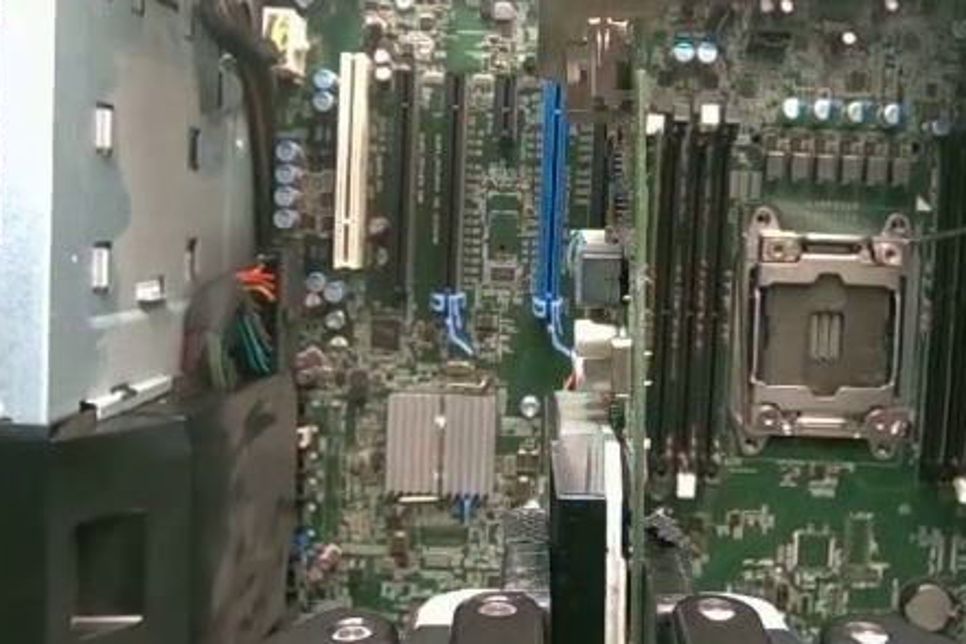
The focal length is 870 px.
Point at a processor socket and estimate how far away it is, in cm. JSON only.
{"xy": [826, 307], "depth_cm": 35.6}
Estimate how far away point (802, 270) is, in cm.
35.2
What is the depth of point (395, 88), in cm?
35.1
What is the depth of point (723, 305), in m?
0.36
